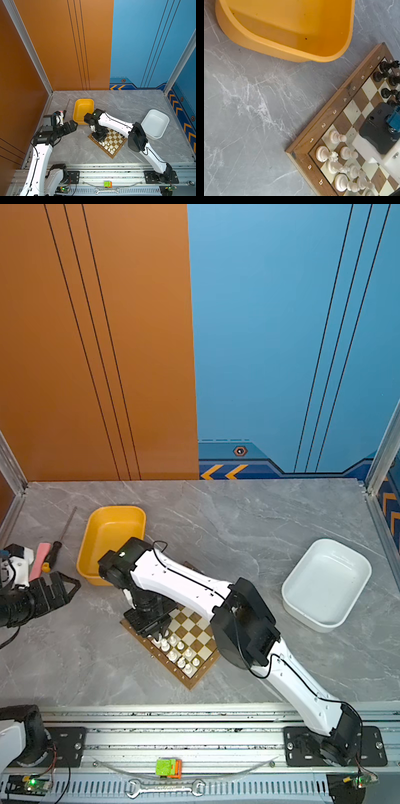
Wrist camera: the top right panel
From where the camera is, is the surface at (x=233, y=147) the more distant one compared to the surface at (x=306, y=193)? (yes/no) No
how far the surface at (x=244, y=6) from the surface at (x=329, y=148)
Reply in plain English. The direct distance between the surface at (x=244, y=6) and the surface at (x=329, y=148) works out to 202 mm.
Between the surface at (x=210, y=154) and the surface at (x=289, y=44), what's closest to the camera? Reply in plain English. Comparing how far the surface at (x=210, y=154) and the surface at (x=289, y=44) are from the camera, the nearer is the surface at (x=210, y=154).
What's the range from the camera to the surface at (x=329, y=148)? Reply in plain English. The camera is separated from the surface at (x=329, y=148) by 312 mm.
